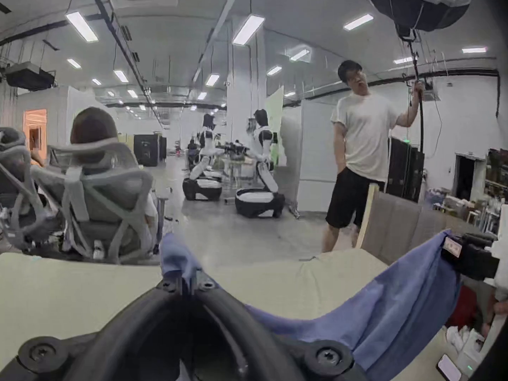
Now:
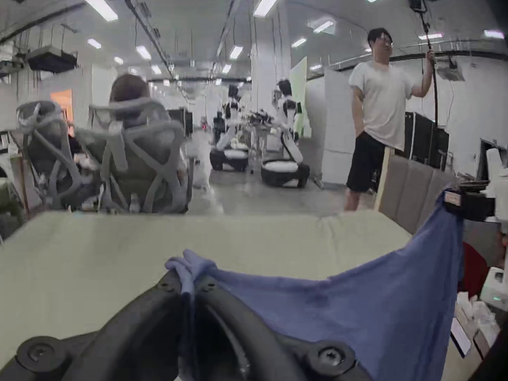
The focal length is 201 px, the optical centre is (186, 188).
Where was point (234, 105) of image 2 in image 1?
[209, 134]
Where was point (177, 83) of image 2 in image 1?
[153, 108]
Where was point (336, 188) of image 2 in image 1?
[311, 216]
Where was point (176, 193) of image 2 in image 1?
[144, 238]
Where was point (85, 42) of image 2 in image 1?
[64, 61]
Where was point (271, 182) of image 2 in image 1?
[246, 213]
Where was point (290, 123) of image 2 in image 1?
[265, 153]
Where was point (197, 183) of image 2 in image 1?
[169, 214]
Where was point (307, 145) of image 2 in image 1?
[282, 173]
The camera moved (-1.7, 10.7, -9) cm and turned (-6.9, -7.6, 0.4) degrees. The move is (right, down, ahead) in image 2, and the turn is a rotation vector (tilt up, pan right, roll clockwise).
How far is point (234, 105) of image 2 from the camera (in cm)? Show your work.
Match in image 1: (209, 134)
Lens distortion: too large to triangulate
Depth ≈ 319.5 cm
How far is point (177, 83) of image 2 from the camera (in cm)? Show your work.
Match in image 1: (153, 108)
Lens distortion: too large to triangulate
Depth ≈ 659.2 cm
